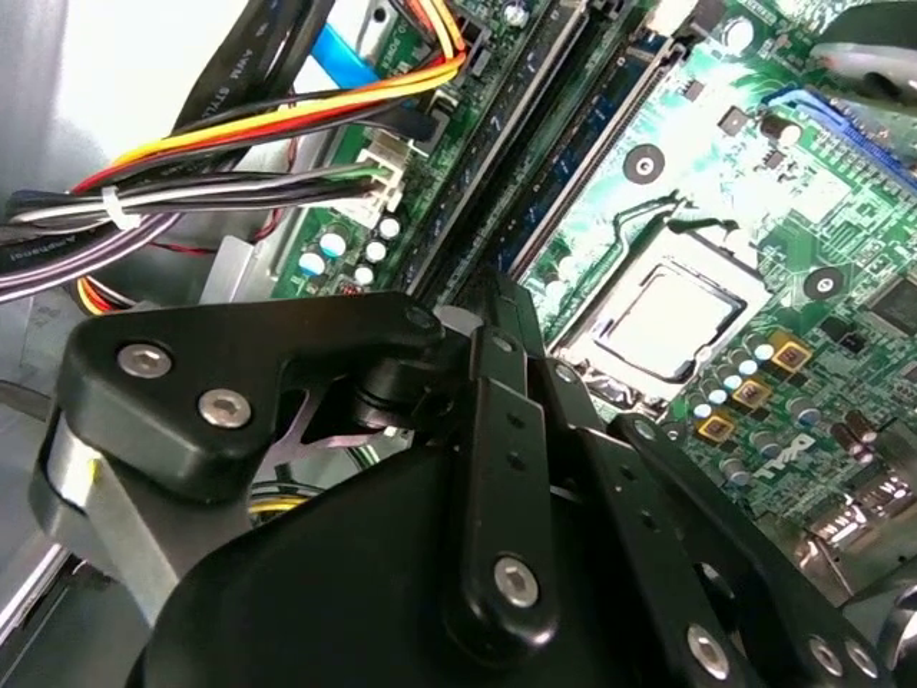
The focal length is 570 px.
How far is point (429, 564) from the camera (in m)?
0.069
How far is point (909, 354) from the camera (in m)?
0.196
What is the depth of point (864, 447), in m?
0.206
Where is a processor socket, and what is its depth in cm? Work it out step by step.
Location: (679, 297)
Edges: (615, 379), (720, 249)
Size in the image = sqrt((720 - 615)^2 + (379 - 249)^2) = 167 px
Actual size ≈ 5.5 cm
Depth = focal length * actual size / size in the image = 570 * 5.5 / 167 = 18.8 cm
